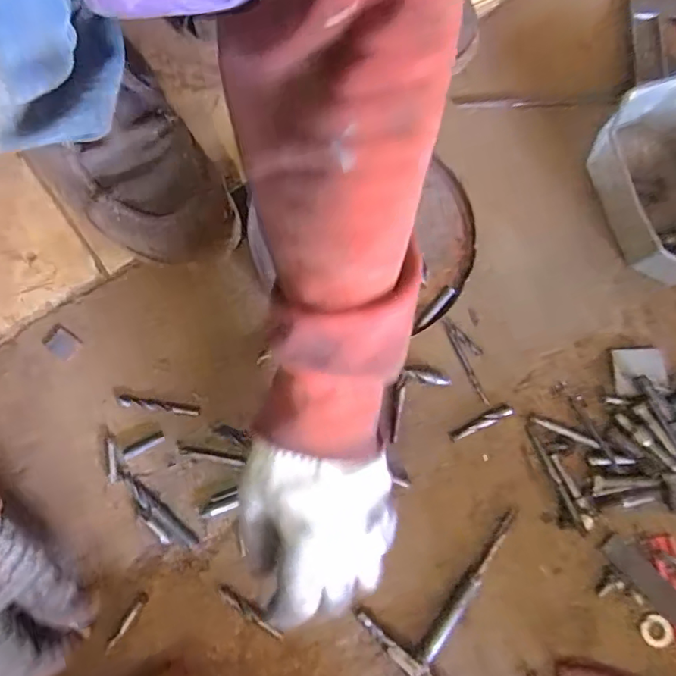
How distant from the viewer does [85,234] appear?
482 mm

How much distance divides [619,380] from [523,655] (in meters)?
0.239

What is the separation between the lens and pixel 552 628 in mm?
434

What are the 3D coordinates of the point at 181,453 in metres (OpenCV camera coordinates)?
(-0.132, 0.096, 0.455)

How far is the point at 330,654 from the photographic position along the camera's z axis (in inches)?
17.20

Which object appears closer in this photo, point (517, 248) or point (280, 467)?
point (280, 467)

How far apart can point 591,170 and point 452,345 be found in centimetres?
21.6

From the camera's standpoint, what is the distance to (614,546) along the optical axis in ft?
1.471

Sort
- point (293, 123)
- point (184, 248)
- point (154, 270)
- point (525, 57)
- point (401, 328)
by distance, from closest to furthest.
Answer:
point (293, 123)
point (401, 328)
point (184, 248)
point (154, 270)
point (525, 57)

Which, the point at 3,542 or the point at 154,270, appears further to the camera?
the point at 154,270

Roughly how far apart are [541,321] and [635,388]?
0.096 m

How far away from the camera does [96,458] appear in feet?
1.469

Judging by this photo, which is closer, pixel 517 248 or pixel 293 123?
pixel 293 123

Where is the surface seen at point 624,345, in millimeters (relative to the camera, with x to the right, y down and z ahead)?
(256, 6, 489)

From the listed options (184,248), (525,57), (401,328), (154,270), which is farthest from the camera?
(525,57)

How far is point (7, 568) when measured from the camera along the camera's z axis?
13.90 inches

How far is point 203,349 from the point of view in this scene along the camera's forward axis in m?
0.468

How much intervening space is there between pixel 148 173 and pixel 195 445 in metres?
0.230

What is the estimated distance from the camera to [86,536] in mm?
436

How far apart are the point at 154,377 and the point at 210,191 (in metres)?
0.165

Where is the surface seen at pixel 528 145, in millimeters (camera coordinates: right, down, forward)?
(180, -183, 507)

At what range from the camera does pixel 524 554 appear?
0.448 metres

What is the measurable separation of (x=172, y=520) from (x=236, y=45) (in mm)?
354
